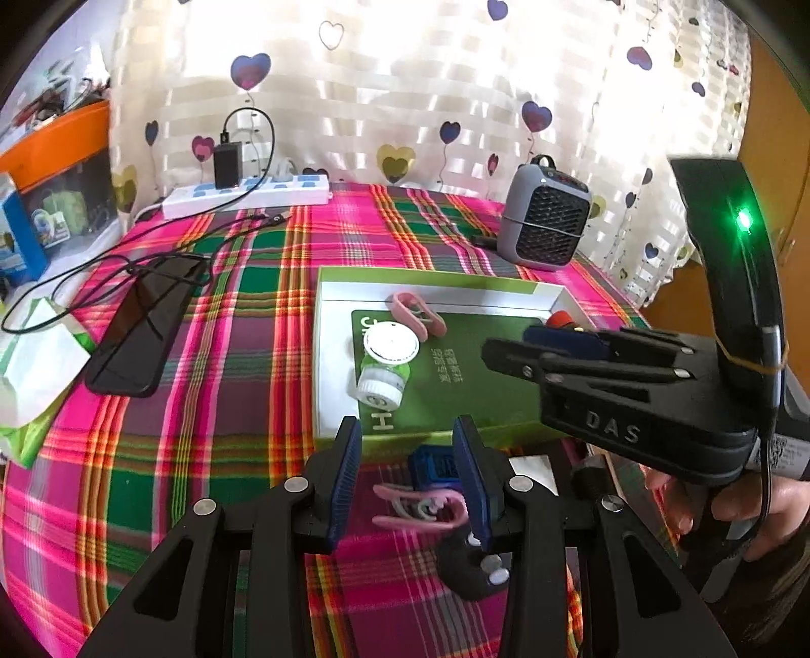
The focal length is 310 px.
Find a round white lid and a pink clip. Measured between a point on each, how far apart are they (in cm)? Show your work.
Round white lid: pixel (389, 343), depth ≈ 18.8 cm
Pink clip: pixel (409, 309), depth ≈ 24.9 cm
Gap in the image plane ≈ 3.0 cm
Depth gap = 24.9 - 18.8 = 6.1 cm
Straight-line distance = √(gap in the image plane² + depth gap²) = √(3.0² + 6.1²) = 6.8 cm
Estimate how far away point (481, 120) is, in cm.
43.7
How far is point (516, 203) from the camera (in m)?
0.316
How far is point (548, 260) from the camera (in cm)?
35.6
